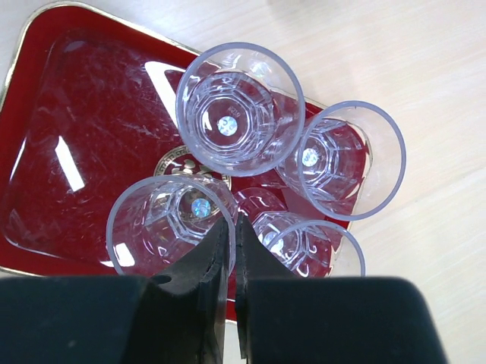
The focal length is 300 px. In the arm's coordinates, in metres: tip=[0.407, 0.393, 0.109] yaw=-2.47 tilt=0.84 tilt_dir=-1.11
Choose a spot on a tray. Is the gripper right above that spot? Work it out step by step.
Tray: at (88, 128)
Going straight down, the gripper lands at: (216, 205)
Offset right in the image ≈ -0.083 m
Offset up in the image ≈ 0.055 m
Image right, in the arm's axes = (cos(yaw), sin(yaw)) = (cos(-2.47), sin(-2.47)) = (-0.783, -0.622)
Image up, in the arm's axes = (-sin(yaw), cos(yaw)) = (0.622, -0.783)
Move = offset right * image right + offset up * image up = -0.083 * (-0.783, -0.622) + 0.055 * (0.622, -0.783) = (0.099, 0.009) m
New position = tip + move = (0.407, 0.393) + (0.099, 0.009) = (0.506, 0.402) m
Length of the move = sqrt(0.099^2 + 0.009^2) = 0.099 m
Lined up (within 0.02 m)? 0.099 >= 0.02, so no
